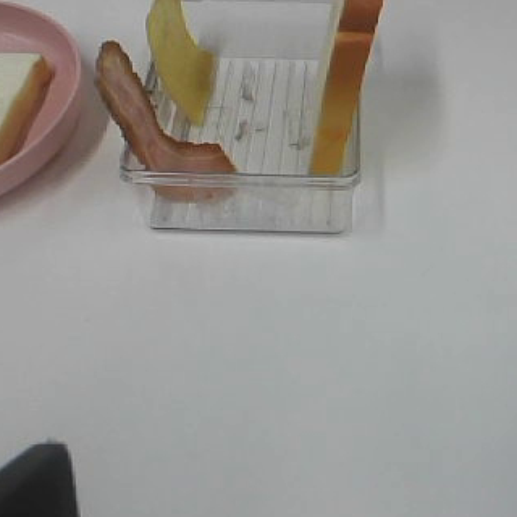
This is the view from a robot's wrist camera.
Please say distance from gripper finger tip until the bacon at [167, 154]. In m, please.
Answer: about 0.365 m
